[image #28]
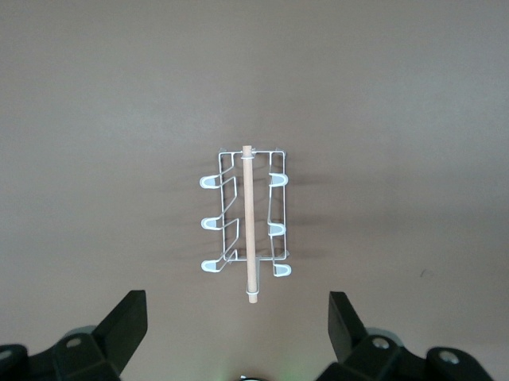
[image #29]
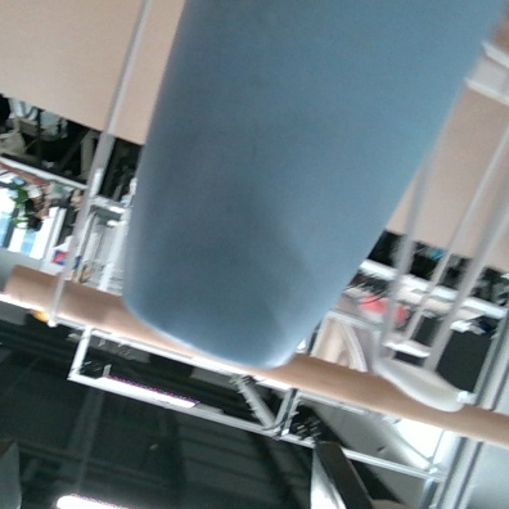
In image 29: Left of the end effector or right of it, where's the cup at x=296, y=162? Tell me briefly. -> Right, judging by the image.
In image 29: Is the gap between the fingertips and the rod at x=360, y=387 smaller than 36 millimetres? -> no
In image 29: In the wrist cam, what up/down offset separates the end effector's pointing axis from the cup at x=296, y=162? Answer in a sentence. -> Nudge it 96 millimetres up.
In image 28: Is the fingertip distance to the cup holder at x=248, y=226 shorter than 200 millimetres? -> no
